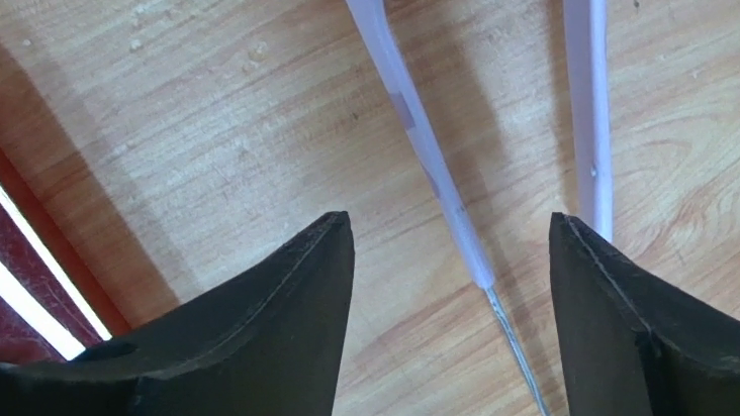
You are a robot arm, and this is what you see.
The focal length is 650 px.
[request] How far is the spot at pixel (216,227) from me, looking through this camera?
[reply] Approximately 7.2 inches.
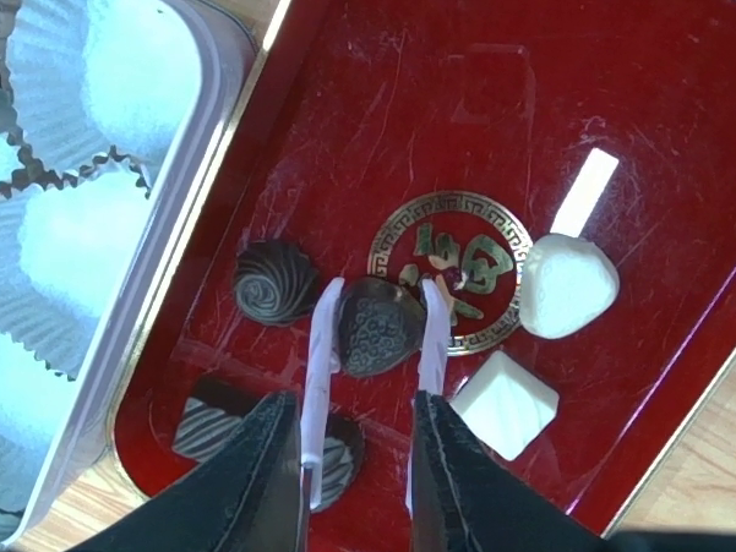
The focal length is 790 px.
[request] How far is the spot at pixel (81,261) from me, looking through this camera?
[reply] Approximately 10.4 inches.
